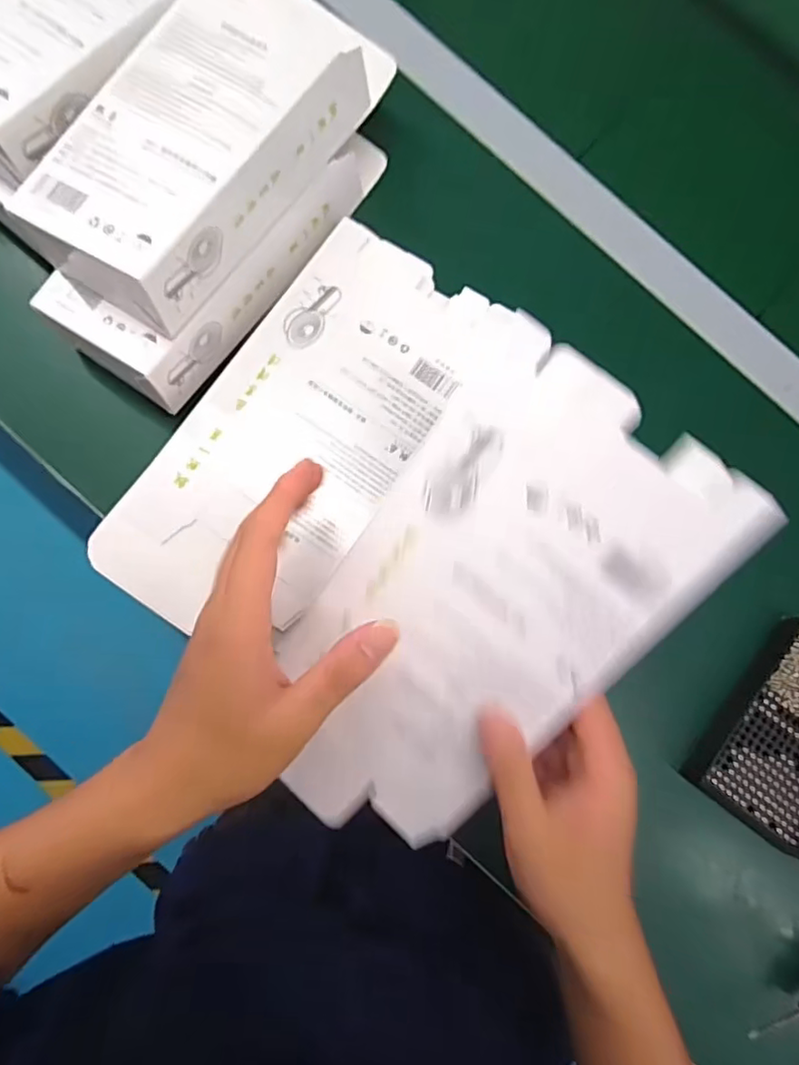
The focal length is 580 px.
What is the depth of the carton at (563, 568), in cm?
30.1
